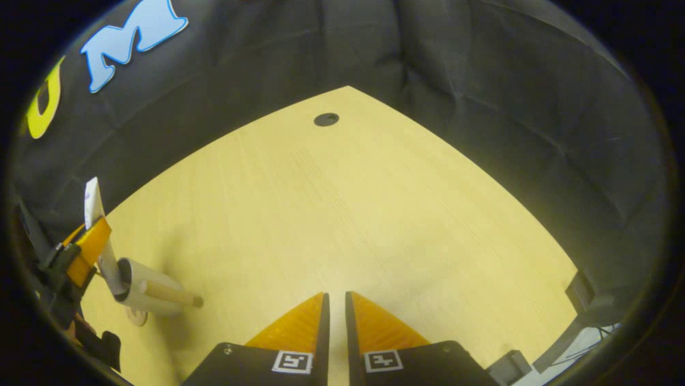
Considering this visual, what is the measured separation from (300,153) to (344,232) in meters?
0.20

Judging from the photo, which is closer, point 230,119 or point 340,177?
point 340,177

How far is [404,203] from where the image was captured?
1.022ft

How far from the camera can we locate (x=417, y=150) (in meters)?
0.38

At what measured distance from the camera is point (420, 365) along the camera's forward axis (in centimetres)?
5.6

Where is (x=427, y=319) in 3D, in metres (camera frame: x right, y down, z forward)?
(0.100, 0.158, 0.204)

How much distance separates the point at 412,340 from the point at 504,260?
242mm

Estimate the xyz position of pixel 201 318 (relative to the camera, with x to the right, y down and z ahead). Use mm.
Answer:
(-201, 194, 223)

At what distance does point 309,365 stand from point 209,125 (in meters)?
0.66

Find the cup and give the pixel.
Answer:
(141, 286)

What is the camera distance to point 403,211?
0.997 feet

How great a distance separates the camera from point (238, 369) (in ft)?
0.16

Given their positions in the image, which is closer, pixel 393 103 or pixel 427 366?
pixel 427 366

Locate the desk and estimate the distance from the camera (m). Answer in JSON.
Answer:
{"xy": [338, 210], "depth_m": 0.318}

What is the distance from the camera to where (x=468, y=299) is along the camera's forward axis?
0.688ft

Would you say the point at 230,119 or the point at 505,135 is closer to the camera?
the point at 505,135

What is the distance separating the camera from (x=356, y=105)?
514mm

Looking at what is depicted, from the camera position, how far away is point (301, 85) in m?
0.59

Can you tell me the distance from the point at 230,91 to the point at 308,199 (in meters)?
0.44
